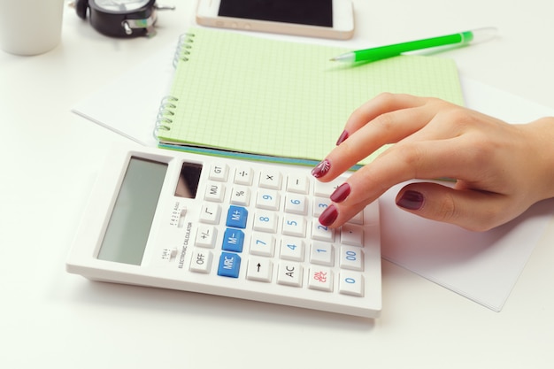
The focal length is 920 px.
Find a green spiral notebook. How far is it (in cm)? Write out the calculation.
Pixel: (280, 94)
Endpoints: (160, 107), (457, 80)
Apparent size = sqrt((457 - 160)^2 + (107 - 80)^2) = 298 px
Actual size: about 21.6 cm
Distance from the camera = focal length * actual size / apparent size = 920 * 21.6 / 298 = 66.7 cm
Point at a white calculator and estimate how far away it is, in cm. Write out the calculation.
Pixel: (226, 233)
Endpoints: (88, 206), (380, 262)
Apparent size = sqrt((380 - 88)^2 + (262 - 206)^2) = 297 px
Actual size: about 17.8 cm
Distance from the camera = focal length * actual size / apparent size = 920 * 17.8 / 297 = 55.1 cm
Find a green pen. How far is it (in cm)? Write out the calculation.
Pixel: (416, 46)
Endpoints: (331, 60), (496, 32)
Apparent size = sqrt((496 - 331)^2 + (60 - 32)^2) = 167 px
Actual size: about 13.1 cm
Distance from the camera = focal length * actual size / apparent size = 920 * 13.1 / 167 = 72.2 cm
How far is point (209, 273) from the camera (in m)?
0.530
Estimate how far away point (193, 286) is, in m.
0.527
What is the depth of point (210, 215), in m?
0.554
